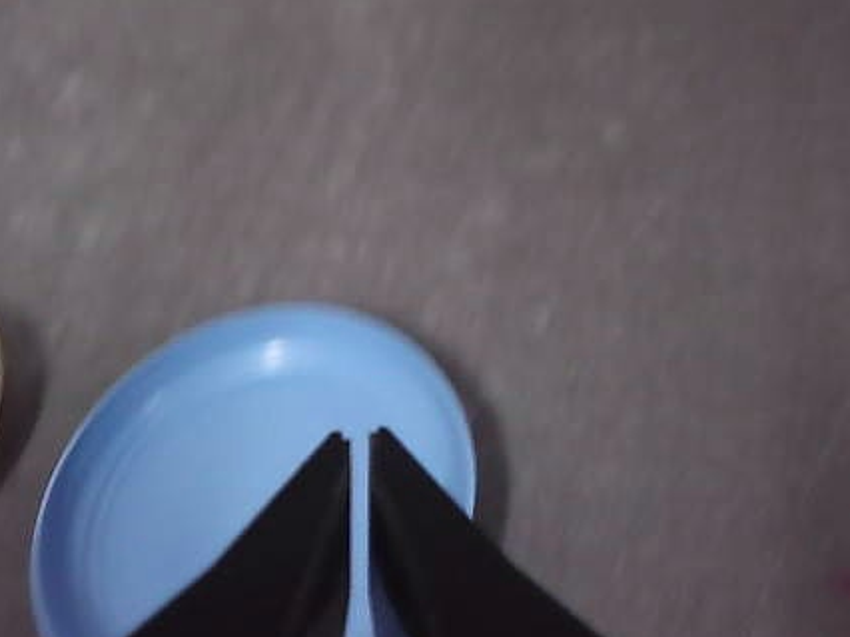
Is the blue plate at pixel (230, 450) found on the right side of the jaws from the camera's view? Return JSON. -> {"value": false}
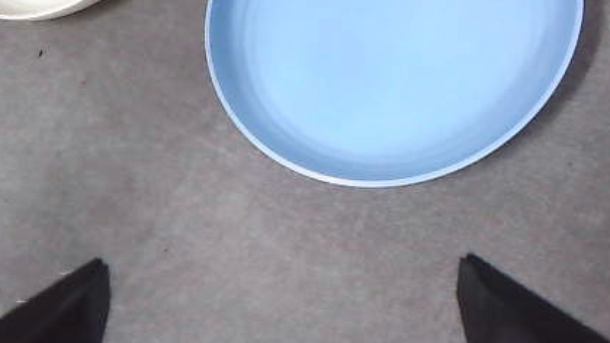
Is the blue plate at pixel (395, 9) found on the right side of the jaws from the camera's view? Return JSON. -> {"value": true}
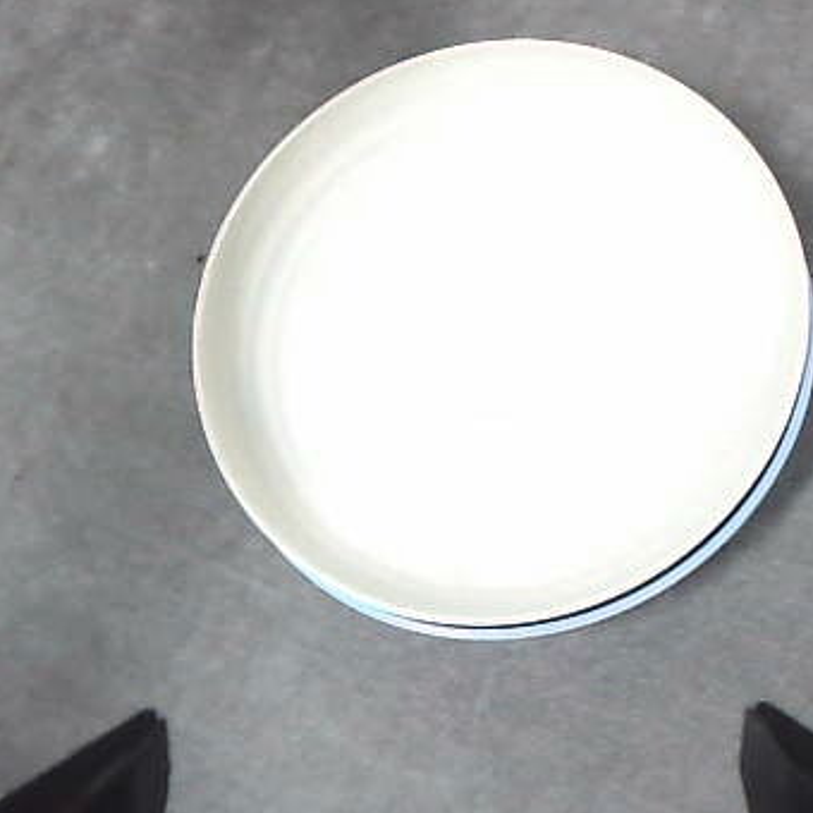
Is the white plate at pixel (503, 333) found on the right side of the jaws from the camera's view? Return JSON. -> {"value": true}
